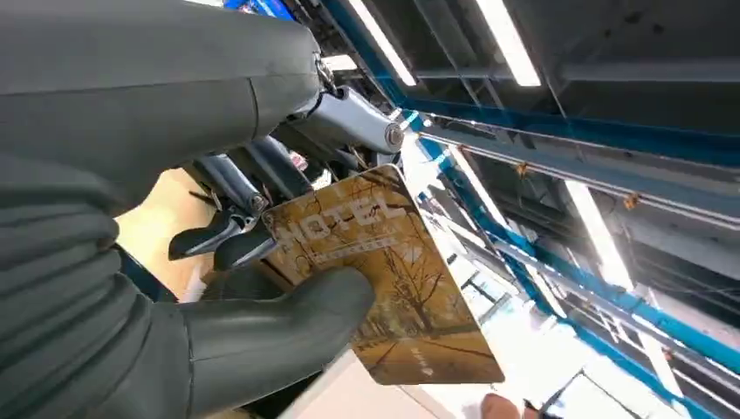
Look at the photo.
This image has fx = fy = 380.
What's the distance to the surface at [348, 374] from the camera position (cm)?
36.6 centimetres
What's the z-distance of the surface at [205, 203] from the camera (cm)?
125.1 centimetres
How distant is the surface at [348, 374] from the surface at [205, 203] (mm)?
1056 millimetres
